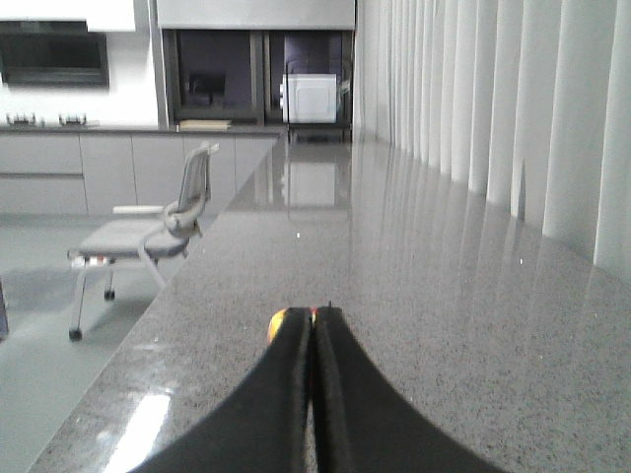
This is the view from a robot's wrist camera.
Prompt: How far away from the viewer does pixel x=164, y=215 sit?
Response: Measured from the camera, pixel x=164, y=215 is 213.5 cm away.

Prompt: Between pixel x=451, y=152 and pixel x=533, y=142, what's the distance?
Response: The 3D distance between pixel x=451, y=152 and pixel x=533, y=142 comes to 57.8 cm.

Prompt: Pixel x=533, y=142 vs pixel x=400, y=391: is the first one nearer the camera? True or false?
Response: False.

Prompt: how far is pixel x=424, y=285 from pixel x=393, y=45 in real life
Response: The distance of pixel x=393, y=45 from pixel x=424, y=285 is about 205.8 cm.

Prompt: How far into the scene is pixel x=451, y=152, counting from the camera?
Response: By my estimate, pixel x=451, y=152 is 160.2 cm from the camera.

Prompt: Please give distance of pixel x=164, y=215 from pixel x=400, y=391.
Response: The distance separating pixel x=164, y=215 and pixel x=400, y=391 is roughly 184.7 cm.

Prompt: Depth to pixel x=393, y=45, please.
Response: Relative to the camera, pixel x=393, y=45 sits at a depth of 249.4 cm.

